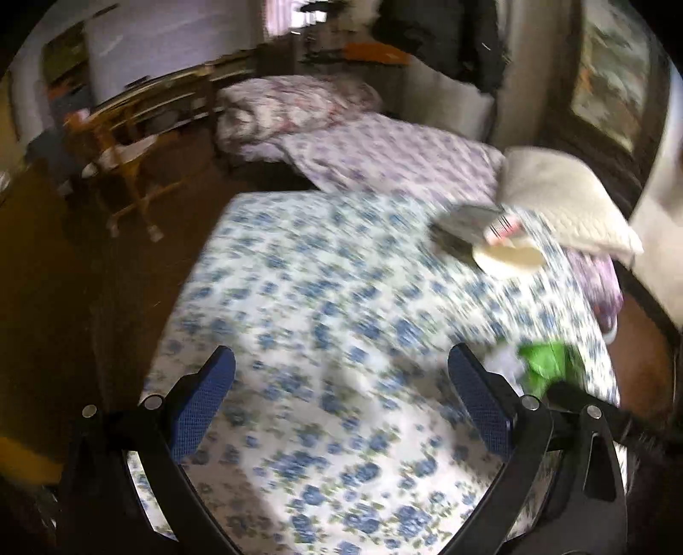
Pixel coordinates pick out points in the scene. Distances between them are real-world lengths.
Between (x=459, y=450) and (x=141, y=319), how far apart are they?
3.461ft

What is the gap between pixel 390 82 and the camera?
4.557ft

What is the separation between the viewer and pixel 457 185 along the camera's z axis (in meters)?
0.713

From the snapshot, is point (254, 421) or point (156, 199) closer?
point (254, 421)

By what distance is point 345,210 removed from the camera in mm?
325

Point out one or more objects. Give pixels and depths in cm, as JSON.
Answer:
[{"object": "quilt", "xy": [320, 299], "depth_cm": 23.7}, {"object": "carton", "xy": [551, 367], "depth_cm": 12.3}]

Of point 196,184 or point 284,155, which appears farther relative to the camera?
point 196,184

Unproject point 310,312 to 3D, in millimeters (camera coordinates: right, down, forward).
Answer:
(-27, 34, 228)

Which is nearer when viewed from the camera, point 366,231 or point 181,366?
point 181,366

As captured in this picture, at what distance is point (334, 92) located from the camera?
1090 millimetres

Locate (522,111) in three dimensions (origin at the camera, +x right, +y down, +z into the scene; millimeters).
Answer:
(864, -775, 854)

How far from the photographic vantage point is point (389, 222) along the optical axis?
31.4cm

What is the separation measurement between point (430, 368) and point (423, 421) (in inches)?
1.75

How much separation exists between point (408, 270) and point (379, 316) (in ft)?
0.213

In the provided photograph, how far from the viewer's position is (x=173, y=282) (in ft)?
2.945

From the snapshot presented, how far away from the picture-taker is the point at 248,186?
1.352 metres

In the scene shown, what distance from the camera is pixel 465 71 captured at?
75.7 cm

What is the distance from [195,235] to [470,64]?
1433 millimetres
